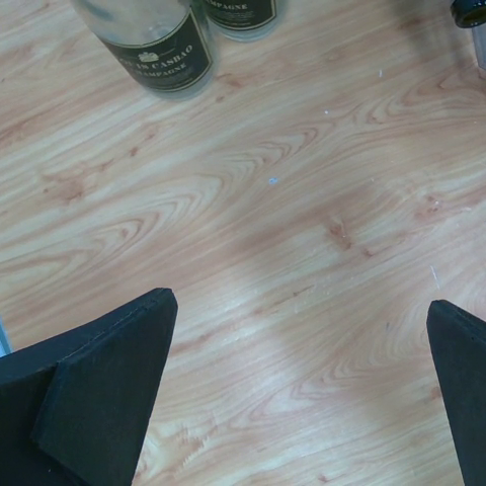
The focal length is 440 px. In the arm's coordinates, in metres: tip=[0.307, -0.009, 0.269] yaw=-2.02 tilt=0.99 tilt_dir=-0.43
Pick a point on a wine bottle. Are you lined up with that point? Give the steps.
Wine bottle: at (244, 20)
Where the gripper would land, going straight down: (311, 299)
Gap right in the picture ≈ -0.060 m
Gap up in the picture ≈ 0.242 m
Picture right, in the arm's axes = (cos(yaw), sin(yaw)) = (cos(-2.02), sin(-2.02)) = (-0.434, -0.901)
Picture up, in the arm's axes = (-sin(yaw), cos(yaw)) = (0.901, -0.434)
Move = gap right · picture right + gap up · picture up = -0.060 · (-0.434, -0.901) + 0.242 · (0.901, -0.434) = (0.244, -0.051) m
Goal = tip + move = (0.307, -0.009) + (0.244, -0.051) = (0.551, -0.060) m
Distance to move = √(0.244² + (-0.051)²) = 0.249 m
Lined up (within 0.02 m)? 0.249 ≥ 0.02, so no
